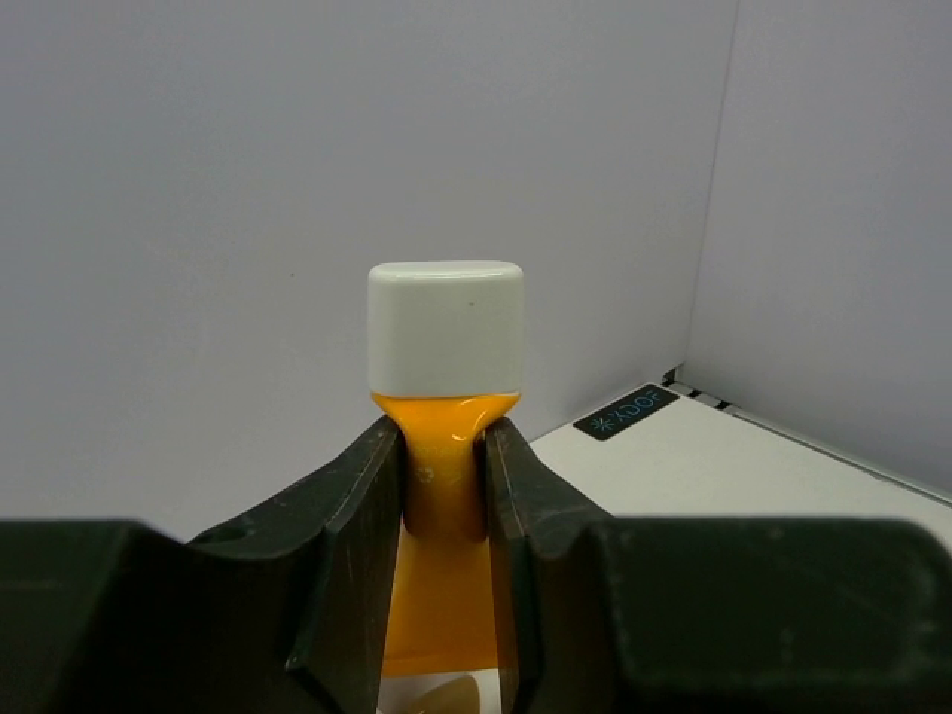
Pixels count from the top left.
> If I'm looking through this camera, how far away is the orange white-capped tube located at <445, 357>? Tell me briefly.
Estimated at 13.2cm.
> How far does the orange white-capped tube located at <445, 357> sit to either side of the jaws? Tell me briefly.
0.1cm right, approximately.
